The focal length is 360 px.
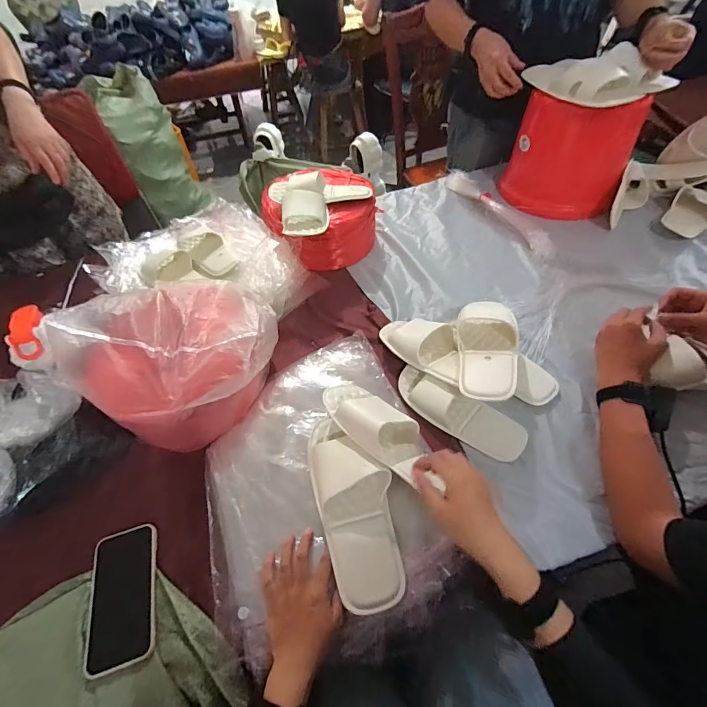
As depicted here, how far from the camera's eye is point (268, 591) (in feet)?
1.520

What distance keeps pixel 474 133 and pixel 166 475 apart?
112.9 cm

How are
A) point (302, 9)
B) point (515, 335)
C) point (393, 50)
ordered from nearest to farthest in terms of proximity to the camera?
point (515, 335), point (393, 50), point (302, 9)

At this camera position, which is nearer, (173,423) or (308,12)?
(173,423)

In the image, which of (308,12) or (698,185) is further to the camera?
(308,12)

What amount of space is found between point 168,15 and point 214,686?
288.9cm

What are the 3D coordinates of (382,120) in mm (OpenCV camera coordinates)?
(180, -1455, 2257)

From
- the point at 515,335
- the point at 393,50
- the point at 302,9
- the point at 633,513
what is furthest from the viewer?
the point at 302,9

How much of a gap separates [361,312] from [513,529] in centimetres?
47.5

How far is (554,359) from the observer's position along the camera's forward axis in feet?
2.155

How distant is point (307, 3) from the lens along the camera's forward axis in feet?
5.899

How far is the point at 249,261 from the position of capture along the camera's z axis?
0.787 metres

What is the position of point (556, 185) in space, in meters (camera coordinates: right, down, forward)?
(0.463, -0.384, 0.825)

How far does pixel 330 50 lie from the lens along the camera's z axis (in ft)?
6.412

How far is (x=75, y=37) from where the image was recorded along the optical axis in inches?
72.33

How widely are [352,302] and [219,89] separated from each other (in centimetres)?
206.4

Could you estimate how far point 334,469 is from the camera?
1.726 ft

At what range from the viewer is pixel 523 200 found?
902 mm

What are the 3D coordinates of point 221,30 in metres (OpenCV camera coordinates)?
(-0.765, -1.873, 2.100)

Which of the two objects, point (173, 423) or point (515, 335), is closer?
point (173, 423)

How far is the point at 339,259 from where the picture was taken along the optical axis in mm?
896

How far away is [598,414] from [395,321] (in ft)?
1.259

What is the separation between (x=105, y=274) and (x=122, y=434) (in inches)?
16.85
